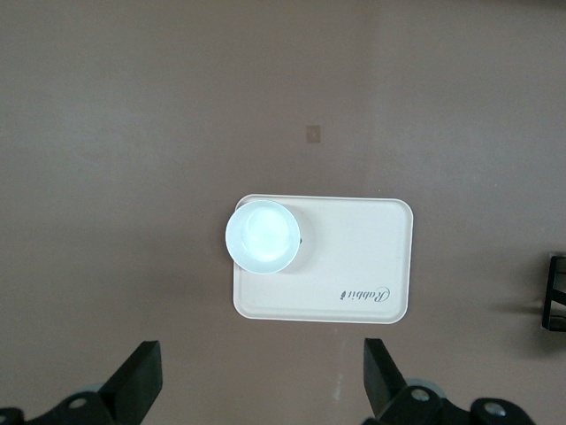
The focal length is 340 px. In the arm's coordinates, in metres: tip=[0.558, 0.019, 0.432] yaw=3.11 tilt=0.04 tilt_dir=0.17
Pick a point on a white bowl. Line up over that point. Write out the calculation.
White bowl: pixel (262, 229)
Where the gripper would land: (289, 230)
Gap right in the picture ≈ -0.047 m
Gap up in the picture ≈ 0.000 m
Picture right, in the arm's axes = (cos(yaw), sin(yaw)) = (cos(3.11), sin(3.11)) = (-1.000, 0.032)
Picture up, in the arm's axes = (-sin(yaw), cos(yaw)) = (-0.032, -1.000)
Move = gap right × picture right + gap up × picture up = -0.047 × (-1.000, 0.032) + 0.000 × (-0.032, -1.000) = (0.047, -0.002) m
New position = tip + move = (0.558, 0.019) + (0.047, -0.002) = (0.605, 0.017) m
Length of the move = √(0.047² + (-0.002)²) = 0.047 m
Lined up to begin with (within 0.02 m)? 0.047 ≥ 0.02, so no
